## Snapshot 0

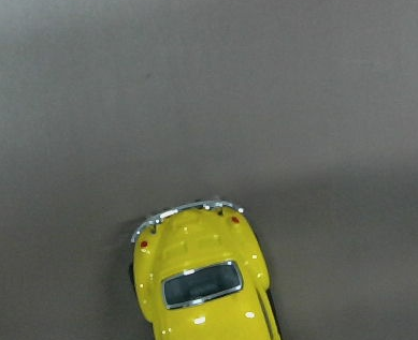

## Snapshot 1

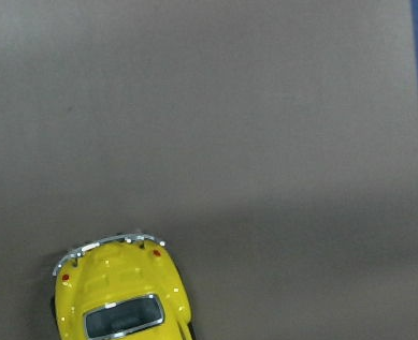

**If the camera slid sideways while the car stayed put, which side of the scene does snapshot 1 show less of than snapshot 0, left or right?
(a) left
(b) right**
(a) left

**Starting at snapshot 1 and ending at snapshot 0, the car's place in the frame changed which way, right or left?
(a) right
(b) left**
(a) right

